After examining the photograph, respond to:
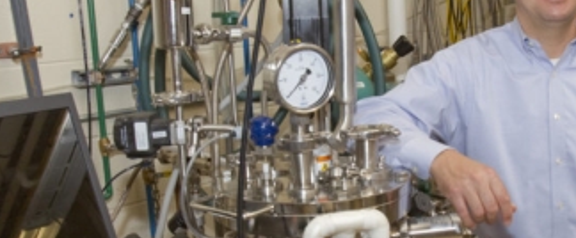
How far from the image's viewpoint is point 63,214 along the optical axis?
110 centimetres

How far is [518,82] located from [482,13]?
59.4 inches

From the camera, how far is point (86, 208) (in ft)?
3.68

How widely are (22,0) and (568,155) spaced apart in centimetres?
110

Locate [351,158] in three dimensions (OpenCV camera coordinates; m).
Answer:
(0.11, 0.07, 1.29)

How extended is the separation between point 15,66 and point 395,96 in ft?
2.63

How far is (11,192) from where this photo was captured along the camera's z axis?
1.08 metres

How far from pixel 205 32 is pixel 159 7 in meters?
0.09

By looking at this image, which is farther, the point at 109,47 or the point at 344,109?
the point at 109,47

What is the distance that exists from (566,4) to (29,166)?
979 millimetres

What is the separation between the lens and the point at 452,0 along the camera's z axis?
2.72 metres

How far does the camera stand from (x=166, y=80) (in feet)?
5.95

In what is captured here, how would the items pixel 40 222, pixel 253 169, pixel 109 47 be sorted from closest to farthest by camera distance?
pixel 40 222 < pixel 253 169 < pixel 109 47

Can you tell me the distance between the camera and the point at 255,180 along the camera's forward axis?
124 cm

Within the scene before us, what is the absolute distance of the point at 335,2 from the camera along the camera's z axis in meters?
1.33

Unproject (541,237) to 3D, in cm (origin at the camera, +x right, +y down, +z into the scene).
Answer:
(50, 23, 139)

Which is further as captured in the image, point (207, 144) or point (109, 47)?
point (109, 47)

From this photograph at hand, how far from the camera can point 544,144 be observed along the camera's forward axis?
1.38 metres

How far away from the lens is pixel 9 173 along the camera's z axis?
1.08 metres

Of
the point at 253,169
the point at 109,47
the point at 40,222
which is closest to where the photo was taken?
the point at 40,222

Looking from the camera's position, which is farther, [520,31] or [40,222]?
[520,31]

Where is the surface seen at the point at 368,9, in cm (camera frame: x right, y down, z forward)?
(28, -37, 249)

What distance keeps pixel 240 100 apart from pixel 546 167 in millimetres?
697
